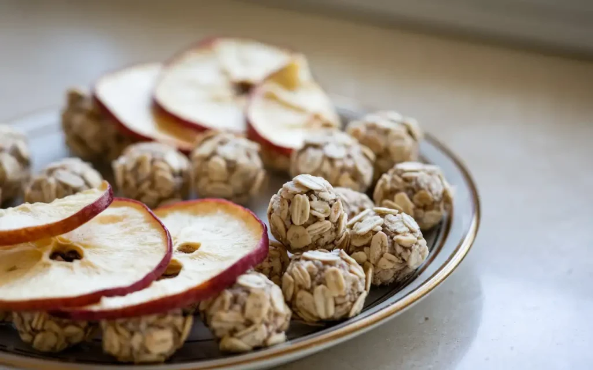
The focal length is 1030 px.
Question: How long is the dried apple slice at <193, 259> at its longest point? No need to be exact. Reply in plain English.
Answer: The real-world length of the dried apple slice at <193, 259> comes to approximately 7 cm.

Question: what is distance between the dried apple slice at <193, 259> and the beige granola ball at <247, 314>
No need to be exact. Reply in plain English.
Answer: The Euclidean distance from the dried apple slice at <193, 259> to the beige granola ball at <247, 314> measures 3 cm.

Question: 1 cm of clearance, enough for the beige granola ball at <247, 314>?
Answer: No.

